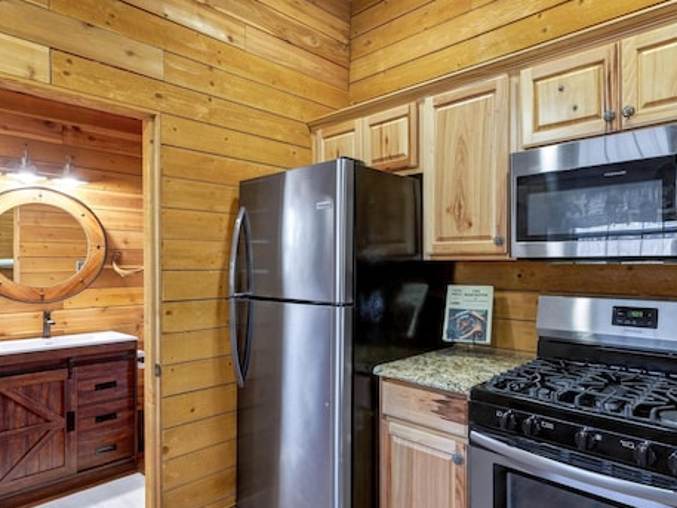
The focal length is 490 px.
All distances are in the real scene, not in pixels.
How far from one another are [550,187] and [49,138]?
10.3 feet

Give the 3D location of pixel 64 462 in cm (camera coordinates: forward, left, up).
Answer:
(291, 157, -121)

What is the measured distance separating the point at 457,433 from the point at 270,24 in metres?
2.23

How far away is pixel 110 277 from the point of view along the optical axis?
3.55 meters

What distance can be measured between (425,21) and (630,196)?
162cm

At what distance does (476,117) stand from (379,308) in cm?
88

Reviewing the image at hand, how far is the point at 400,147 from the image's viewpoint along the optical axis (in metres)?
2.25

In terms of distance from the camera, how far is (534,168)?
1762 mm

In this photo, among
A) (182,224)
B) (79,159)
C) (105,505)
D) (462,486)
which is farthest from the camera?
(79,159)

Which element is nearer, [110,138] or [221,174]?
[221,174]

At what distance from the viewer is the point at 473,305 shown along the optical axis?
87.8 inches

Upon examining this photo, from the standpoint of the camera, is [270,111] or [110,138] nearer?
[270,111]

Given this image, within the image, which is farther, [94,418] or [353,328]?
[94,418]

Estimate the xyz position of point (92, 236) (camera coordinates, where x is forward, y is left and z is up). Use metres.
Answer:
(3.46, 1.65, 0.11)

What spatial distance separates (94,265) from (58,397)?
0.92 metres

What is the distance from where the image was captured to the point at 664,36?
4.90 feet

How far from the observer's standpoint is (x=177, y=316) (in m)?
2.27

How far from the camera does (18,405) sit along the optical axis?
2.77 m

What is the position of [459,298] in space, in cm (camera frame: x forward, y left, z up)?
(228, -59, -22)

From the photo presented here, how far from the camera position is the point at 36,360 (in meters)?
2.84

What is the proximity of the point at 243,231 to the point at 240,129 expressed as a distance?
1.82 ft

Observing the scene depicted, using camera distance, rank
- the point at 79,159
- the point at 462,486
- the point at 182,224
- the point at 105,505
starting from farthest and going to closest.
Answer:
1. the point at 79,159
2. the point at 105,505
3. the point at 182,224
4. the point at 462,486

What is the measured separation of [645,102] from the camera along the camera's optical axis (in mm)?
1528
